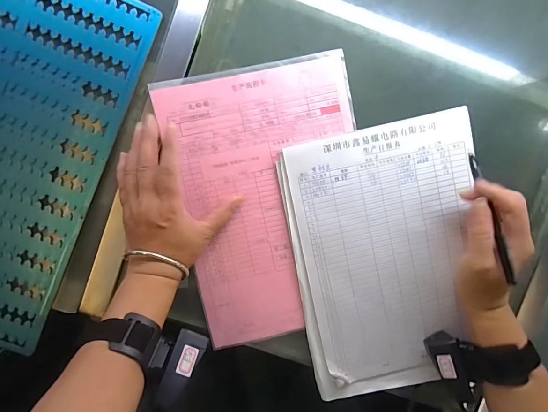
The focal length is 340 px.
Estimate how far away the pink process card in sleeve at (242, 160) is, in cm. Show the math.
Edges: (242, 67), (291, 332)
Real span ≈ 30.6 cm
Span in pixels = √((291 - 242)² + (332 - 67)²) = 269 px
Depth = focal length × real span / span in pixels = 340 × 30.6 / 269 = 38.7 cm
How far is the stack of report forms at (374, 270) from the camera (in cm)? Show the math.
Edges: (374, 125), (374, 392)
Real span ≈ 30.8 cm
Span in pixels = 392 - 125 = 267 px
Depth = focal length × real span / span in pixels = 340 × 30.8 / 267 = 39.2 cm
